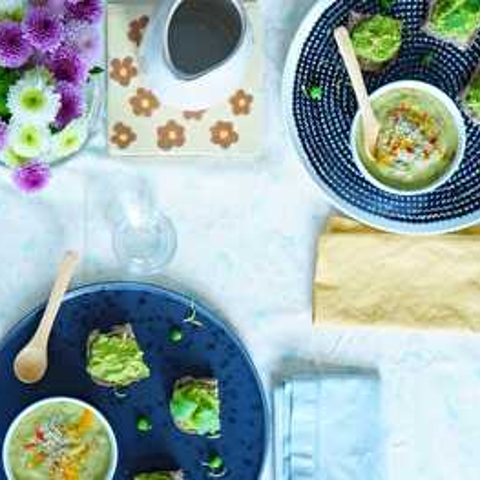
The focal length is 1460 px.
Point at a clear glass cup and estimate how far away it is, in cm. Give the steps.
Pixel: (141, 232)
Edges: (130, 188), (152, 274)
Size in the image = sqrt((152 - 130)^2 + (274 - 188)^2) = 89 px
Physical size ≈ 8.4 cm
Distance from the camera = focal length * physical size / size in the image = 1460 * 8.4 / 89 = 137.8 cm
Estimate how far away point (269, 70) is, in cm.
139.1
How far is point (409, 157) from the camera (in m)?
1.36
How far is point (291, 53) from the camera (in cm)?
137.1
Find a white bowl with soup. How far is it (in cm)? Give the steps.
Pixel: (411, 139)
Edges: (386, 190), (437, 88)
Size in the image = sqrt((437 - 386)^2 + (190 - 88)^2) = 114 px
Physical size ≈ 10.7 cm
Distance from the camera = focal length * physical size / size in the image = 1460 * 10.7 / 114 = 137.0 cm
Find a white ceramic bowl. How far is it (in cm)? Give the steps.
Pixel: (440, 103)
Edges: (369, 181), (451, 99)
Size in the image = sqrt((451 - 369)^2 + (181 - 99)^2) = 116 px
Physical size ≈ 10.8 cm
Distance from the camera = focal length * physical size / size in the image = 1460 * 10.8 / 116 = 135.9 cm
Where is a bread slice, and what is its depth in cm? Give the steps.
Pixel: (112, 331)
Edges: (106, 386), (115, 325)
Size in the image = sqrt((115 - 106)^2 + (386 - 325)^2) = 62 px
Physical size ≈ 5.7 cm
Distance from the camera = focal length * physical size / size in the image = 1460 * 5.7 / 62 = 134.2 cm
